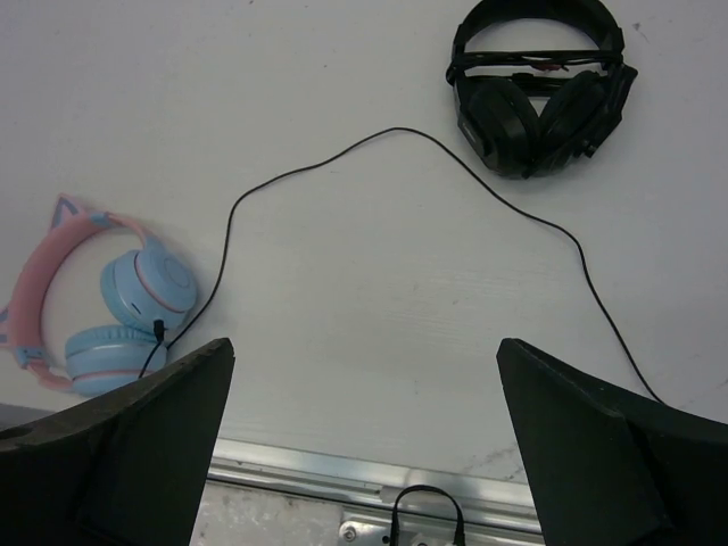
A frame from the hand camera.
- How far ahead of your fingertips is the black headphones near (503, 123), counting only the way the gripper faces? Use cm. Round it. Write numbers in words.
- Twenty-six centimetres.
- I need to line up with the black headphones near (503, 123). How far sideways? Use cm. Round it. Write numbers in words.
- Twelve centimetres to the right.
